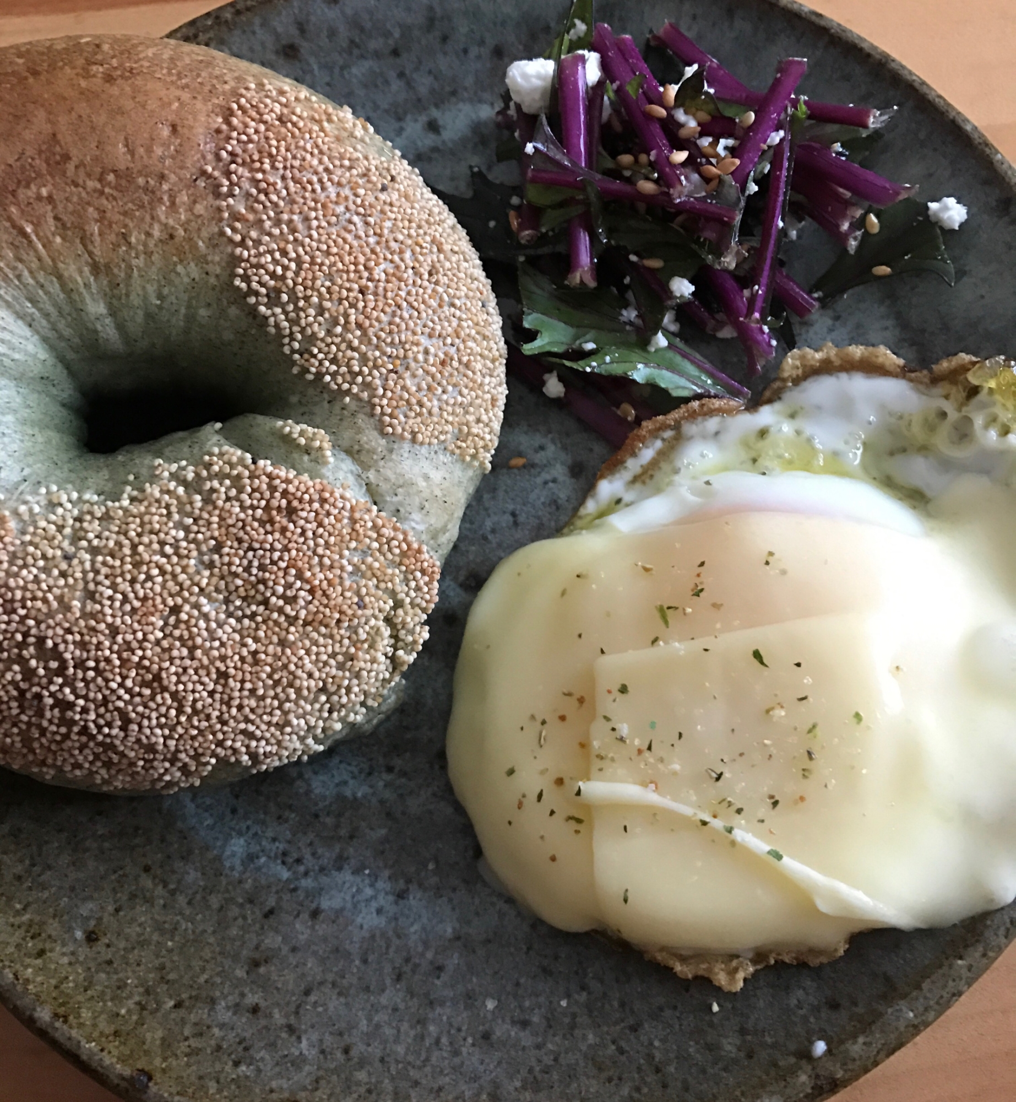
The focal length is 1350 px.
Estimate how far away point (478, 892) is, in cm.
18.8
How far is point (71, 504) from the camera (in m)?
0.162
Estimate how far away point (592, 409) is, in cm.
20.2
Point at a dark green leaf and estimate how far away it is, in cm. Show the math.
Position in the image: (607, 336)
Endpoints: (519, 287), (722, 391)
Size in pixels = sqrt((722 - 519)^2 + (391 - 287)^2) = 228 px
Physical size: about 3.4 cm
Depth = focal length * physical size / size in pixels = 1350 * 3.4 / 228 = 20.1 cm
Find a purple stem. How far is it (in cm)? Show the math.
Position in the image: (582, 155)
Endpoints: (571, 54), (586, 285)
Size in pixels = sqrt((586 - 571)^2 + (285 - 54)^2) = 231 px
Physical size: about 3.3 cm
Depth = focal length * physical size / size in pixels = 1350 * 3.3 / 231 = 19.3 cm
